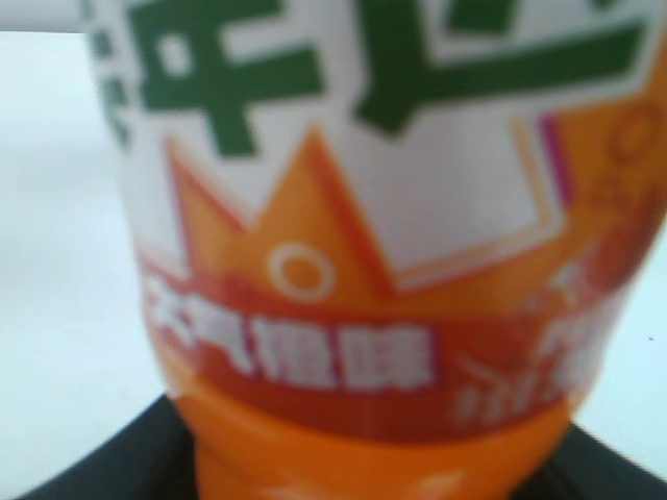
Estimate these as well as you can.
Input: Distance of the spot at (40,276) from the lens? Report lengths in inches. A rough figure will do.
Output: Roughly 8 in from the viewpoint.
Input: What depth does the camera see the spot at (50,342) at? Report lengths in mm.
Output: It's roughly 178 mm from the lens.
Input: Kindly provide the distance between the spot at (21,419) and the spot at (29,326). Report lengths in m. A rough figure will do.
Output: About 0.04 m, straight-line.
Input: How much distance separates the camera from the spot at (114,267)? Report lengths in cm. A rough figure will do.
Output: The depth is 21 cm.
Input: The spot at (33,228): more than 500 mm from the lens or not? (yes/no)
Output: No
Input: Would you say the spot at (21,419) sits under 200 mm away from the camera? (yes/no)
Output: Yes
